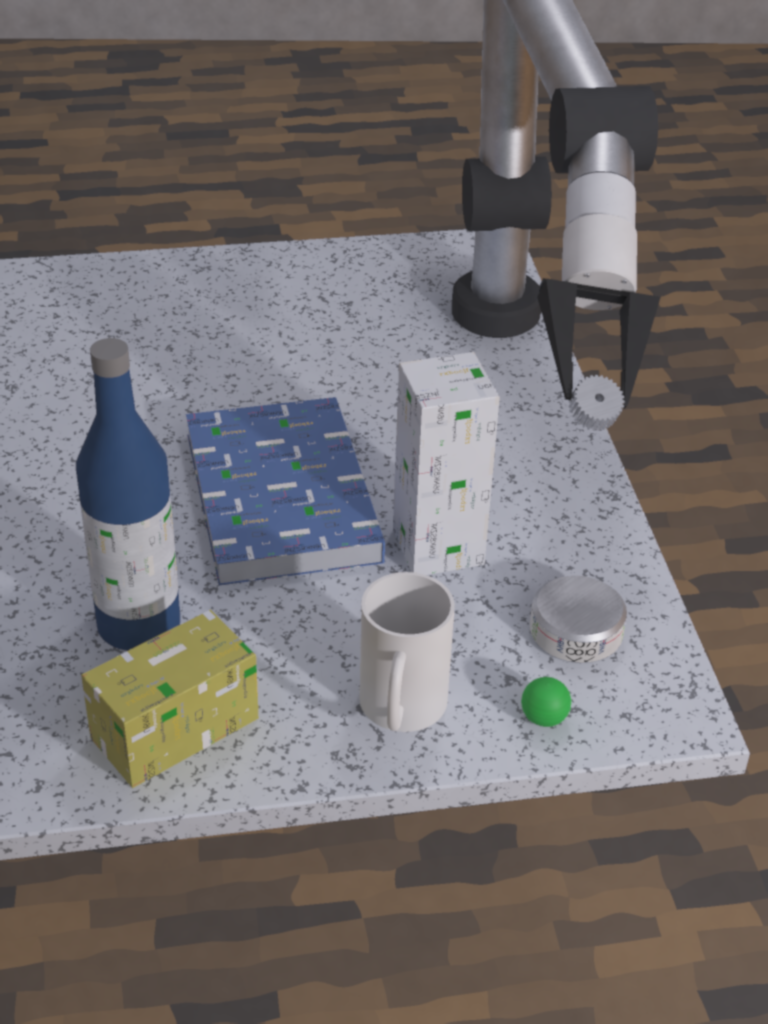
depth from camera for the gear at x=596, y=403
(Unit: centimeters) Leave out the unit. 134
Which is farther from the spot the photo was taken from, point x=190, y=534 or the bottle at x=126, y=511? point x=190, y=534
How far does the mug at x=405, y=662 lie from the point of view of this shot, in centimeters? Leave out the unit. 128
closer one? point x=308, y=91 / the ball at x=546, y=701 ball at x=546, y=701
